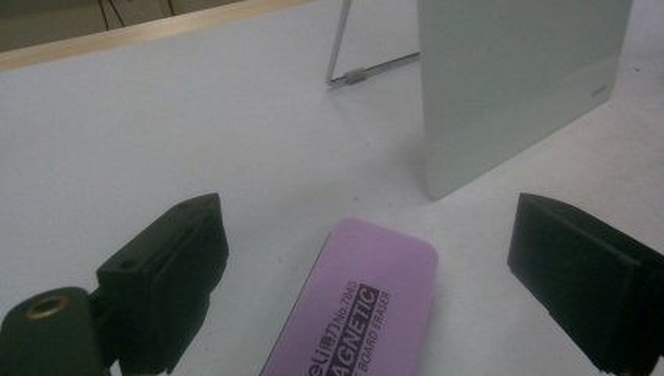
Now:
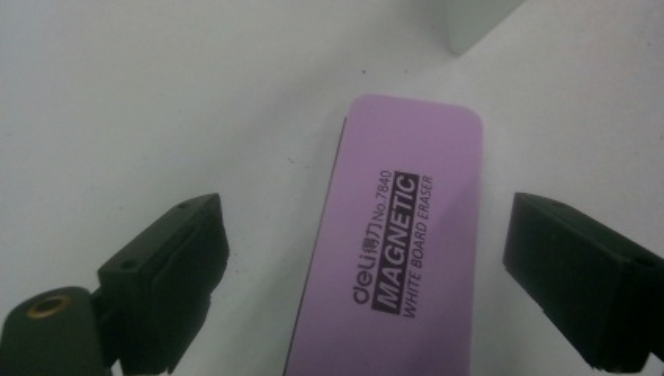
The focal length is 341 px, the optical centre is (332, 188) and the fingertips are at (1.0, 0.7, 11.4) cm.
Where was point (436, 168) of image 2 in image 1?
[394, 287]
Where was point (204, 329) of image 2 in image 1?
out of view
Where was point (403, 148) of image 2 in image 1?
[371, 265]
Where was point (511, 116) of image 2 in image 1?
[471, 258]
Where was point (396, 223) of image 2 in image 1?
[352, 328]
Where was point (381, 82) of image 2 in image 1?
[367, 210]
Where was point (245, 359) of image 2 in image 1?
out of view
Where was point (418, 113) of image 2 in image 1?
[389, 240]
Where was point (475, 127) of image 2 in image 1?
[433, 260]
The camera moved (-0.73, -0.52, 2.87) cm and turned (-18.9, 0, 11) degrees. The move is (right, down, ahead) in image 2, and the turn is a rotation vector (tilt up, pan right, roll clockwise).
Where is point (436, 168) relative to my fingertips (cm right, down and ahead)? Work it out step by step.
Same point in image 1: (394, 287)
Lens distortion: small
Without the rotation = (394, 287) rotated by (18.9, 0, -11) degrees = (398, 159)
Parallax in x = 398 - 436 = -38 px
Pixels from centre = 398 - 332 = 66 px
Depth = (focal length · move right - pixels from centre · move ahead) / parallax = (341 · (-0.73) - 66 · 2.87) / (-38) = (-248.93 - 189.42) / (-38) = -438.35 / (-38) = 11.5 cm
Right of the camera = (x - centre x) · depth / focal length = (436 - 332) · 11.5 / 341 = 3.5 cm
Down from the camera = (y - centre y) · depth / focal length = (168 - 188) · 11.5 / 341 = -0.7 cm
From the fingertips = (right, down, depth) - fingertips = (3.5, -0.7, 11.5) - (1.0, 0.7, 11.4) = (2.5, -1.4, 0.1) cm
Between the fingers? maybe
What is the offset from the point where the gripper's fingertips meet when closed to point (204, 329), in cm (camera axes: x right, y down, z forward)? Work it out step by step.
Same point in image 1: out of view, so can't triangulate
Estimated depth ≈ 13.2 cm
Right of the camera = (x - centre x) · depth / focal length = (204 - 332) · 13.2 / 341 = -5.0 cm
Down from the camera = (y - centre y) · depth / focal length = (329 - 188) · 13.2 / 341 = 5.5 cm
From the fingertips = (right, down, depth) - fingertips = (-5.0, 5.5, 13.2) - (1.0, 0.7, 11.4) = (-6.0, 4.8, 1.8) cm
Between the fingers? no
